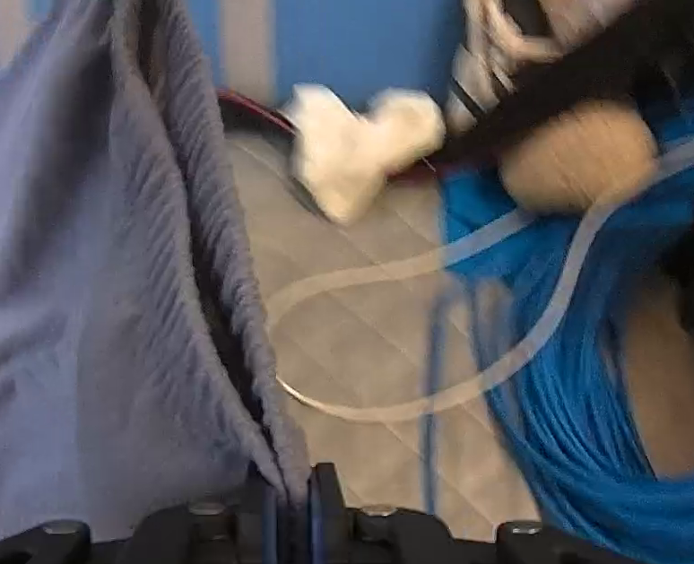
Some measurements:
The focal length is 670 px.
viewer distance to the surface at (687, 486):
0.320 m
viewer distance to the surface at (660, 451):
0.387 m
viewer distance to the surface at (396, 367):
0.434 m
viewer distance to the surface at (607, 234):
0.418 m
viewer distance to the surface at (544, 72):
0.449 m
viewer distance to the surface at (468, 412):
0.412 m
